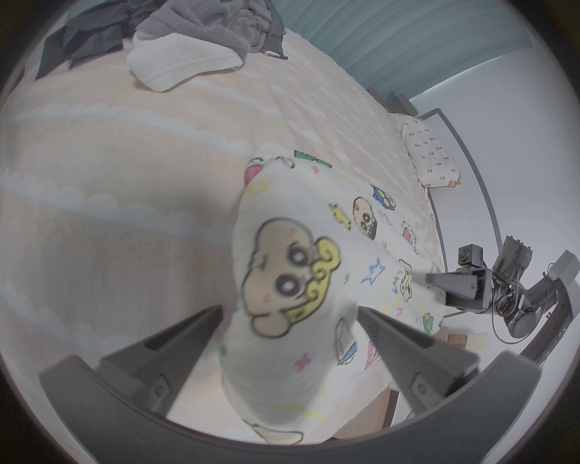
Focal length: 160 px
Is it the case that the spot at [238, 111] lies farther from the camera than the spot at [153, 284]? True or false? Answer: true
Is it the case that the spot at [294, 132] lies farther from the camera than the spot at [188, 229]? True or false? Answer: true
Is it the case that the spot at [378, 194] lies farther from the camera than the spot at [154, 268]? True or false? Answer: true
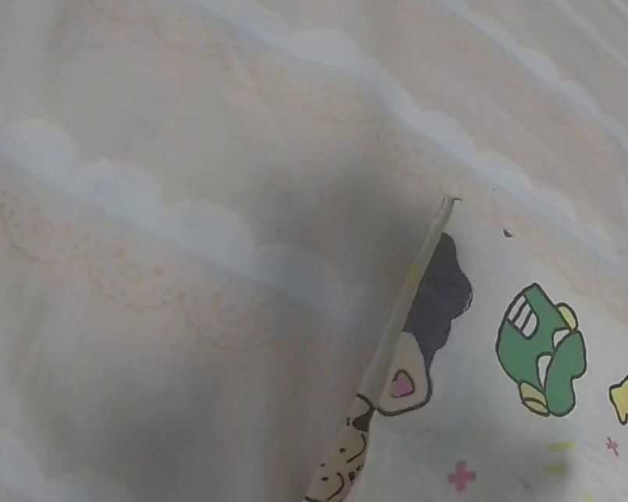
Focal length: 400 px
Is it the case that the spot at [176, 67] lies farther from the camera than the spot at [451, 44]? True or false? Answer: false
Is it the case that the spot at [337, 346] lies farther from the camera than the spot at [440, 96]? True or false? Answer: false
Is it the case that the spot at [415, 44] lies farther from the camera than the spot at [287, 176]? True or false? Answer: true
